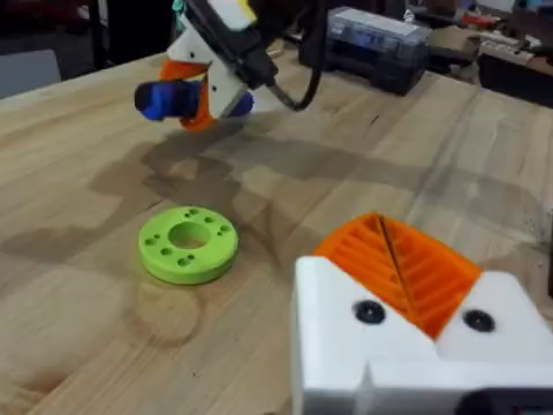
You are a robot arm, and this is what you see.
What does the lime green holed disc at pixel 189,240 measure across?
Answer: 0.086 m
